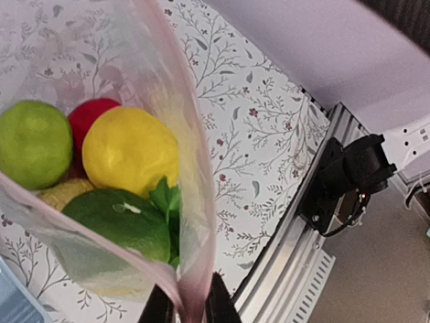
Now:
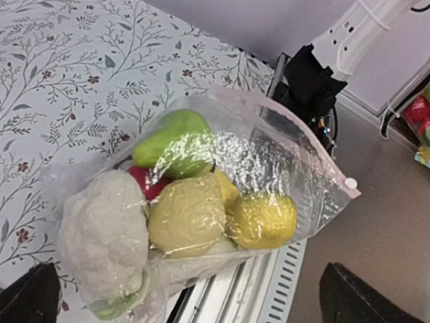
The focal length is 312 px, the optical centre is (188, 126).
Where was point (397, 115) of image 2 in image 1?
[424, 190]
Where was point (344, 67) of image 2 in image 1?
[402, 164]
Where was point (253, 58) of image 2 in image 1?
[313, 102]
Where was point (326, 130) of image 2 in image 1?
[361, 196]
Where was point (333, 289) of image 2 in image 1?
on the gripper
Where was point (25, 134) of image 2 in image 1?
hidden
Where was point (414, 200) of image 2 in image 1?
[414, 273]
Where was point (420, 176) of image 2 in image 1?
[426, 250]
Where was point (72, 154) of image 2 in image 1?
hidden
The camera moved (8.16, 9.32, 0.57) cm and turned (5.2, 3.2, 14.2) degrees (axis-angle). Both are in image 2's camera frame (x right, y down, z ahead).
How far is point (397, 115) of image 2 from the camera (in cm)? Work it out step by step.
Match in image 1: (424, 190)
Lens distortion: too large to triangulate
Estimated depth ≈ 61.1 cm
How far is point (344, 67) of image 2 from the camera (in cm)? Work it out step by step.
Match in image 1: (402, 164)
Lens distortion: too large to triangulate
Estimated depth ≈ 37.9 cm
